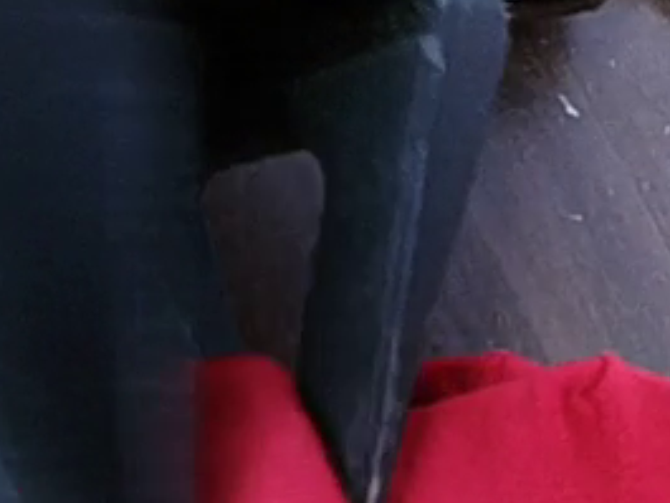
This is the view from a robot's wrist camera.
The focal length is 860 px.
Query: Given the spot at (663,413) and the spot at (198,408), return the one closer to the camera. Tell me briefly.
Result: Going with the spot at (198,408).
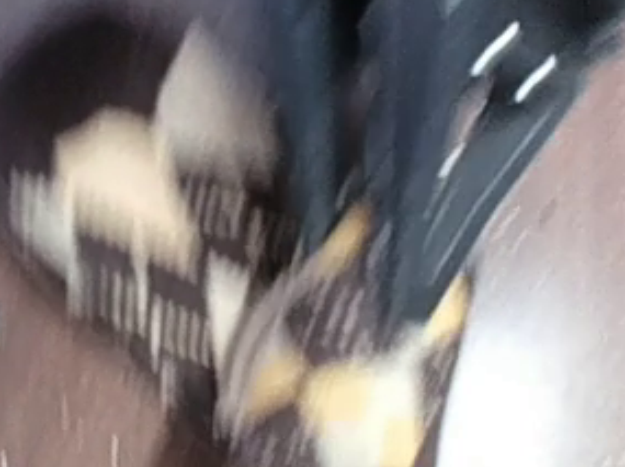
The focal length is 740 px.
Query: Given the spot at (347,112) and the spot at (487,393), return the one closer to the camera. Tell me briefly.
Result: Going with the spot at (347,112).
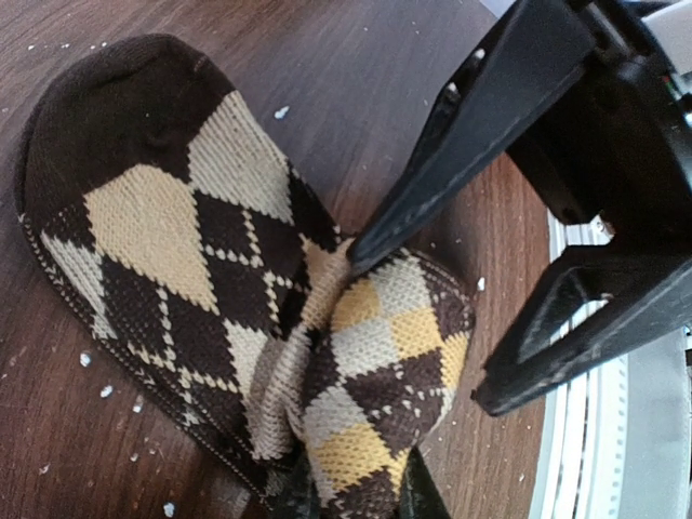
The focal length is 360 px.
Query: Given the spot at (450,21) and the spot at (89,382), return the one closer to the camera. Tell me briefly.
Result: Going with the spot at (89,382).
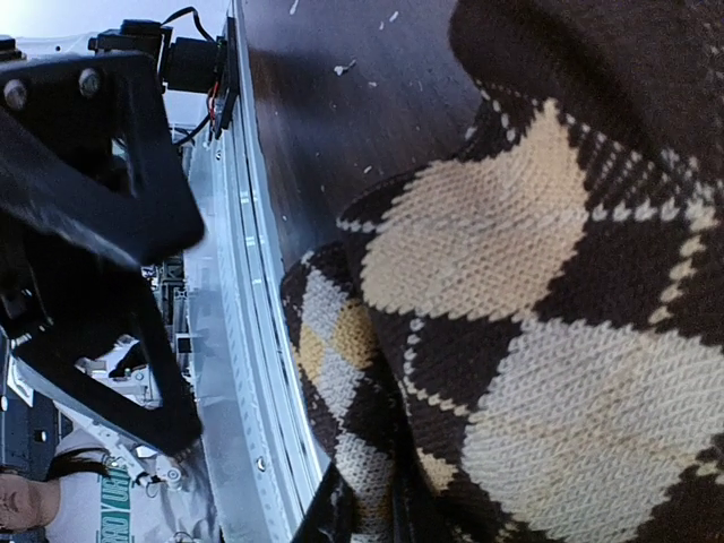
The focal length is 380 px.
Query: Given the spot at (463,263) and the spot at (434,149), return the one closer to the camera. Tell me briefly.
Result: Going with the spot at (463,263).
